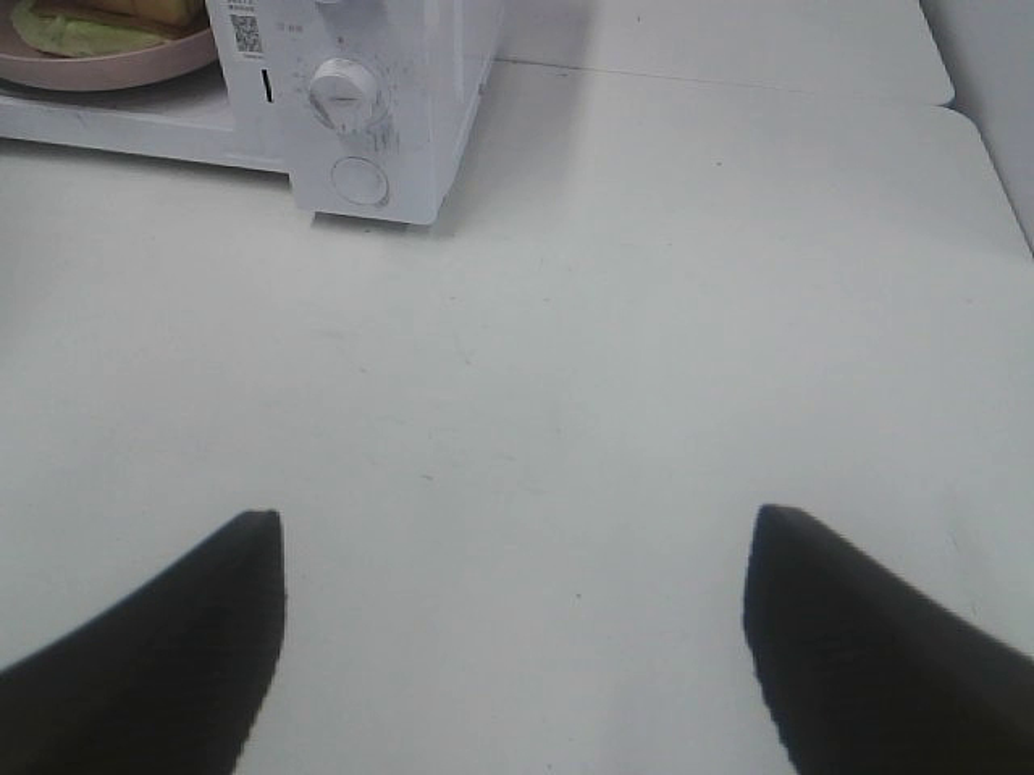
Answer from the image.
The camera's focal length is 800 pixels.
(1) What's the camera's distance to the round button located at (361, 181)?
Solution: Looking through the camera, the round button located at (361, 181) is about 20 in away.
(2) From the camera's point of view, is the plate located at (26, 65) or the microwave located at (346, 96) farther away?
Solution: Between the microwave located at (346, 96) and the plate located at (26, 65), the one lying at greater depth is the plate.
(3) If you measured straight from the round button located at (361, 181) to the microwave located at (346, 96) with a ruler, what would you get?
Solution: The actual distance between the round button located at (361, 181) and the microwave located at (346, 96) is close to 3 in.
